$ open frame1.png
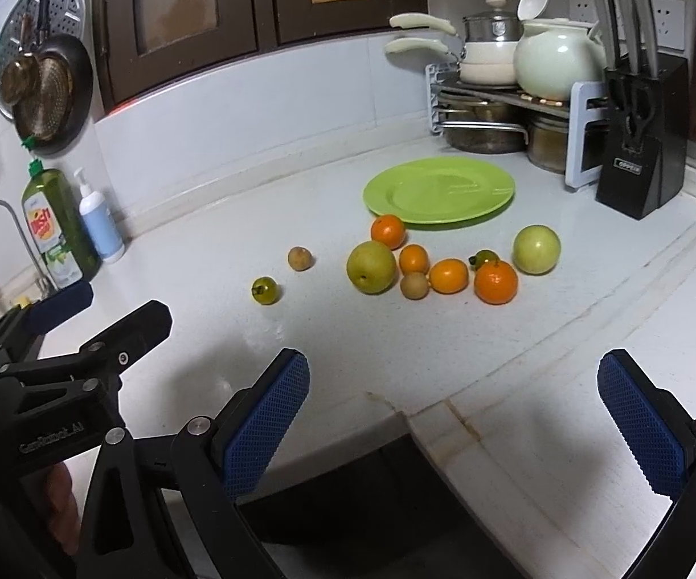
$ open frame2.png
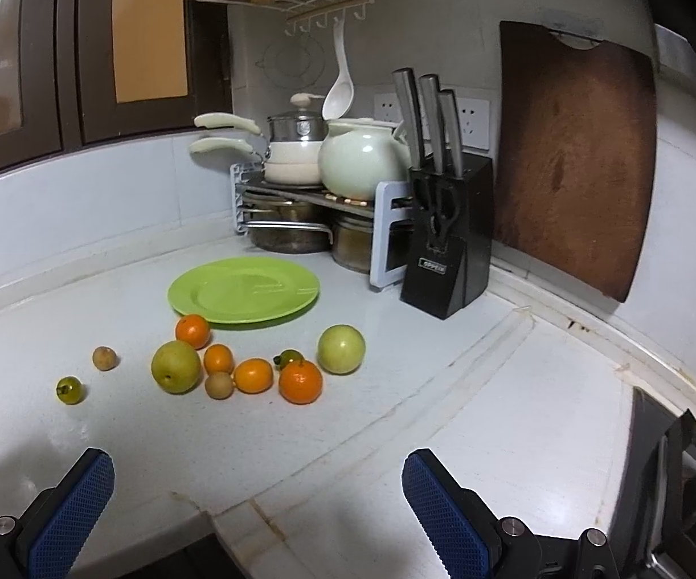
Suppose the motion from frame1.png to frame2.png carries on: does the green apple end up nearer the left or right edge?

left

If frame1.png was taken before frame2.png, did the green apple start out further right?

yes

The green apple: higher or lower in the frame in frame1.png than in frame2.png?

higher

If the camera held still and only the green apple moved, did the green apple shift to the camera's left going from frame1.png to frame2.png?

yes

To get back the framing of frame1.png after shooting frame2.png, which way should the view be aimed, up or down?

down

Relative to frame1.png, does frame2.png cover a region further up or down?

up

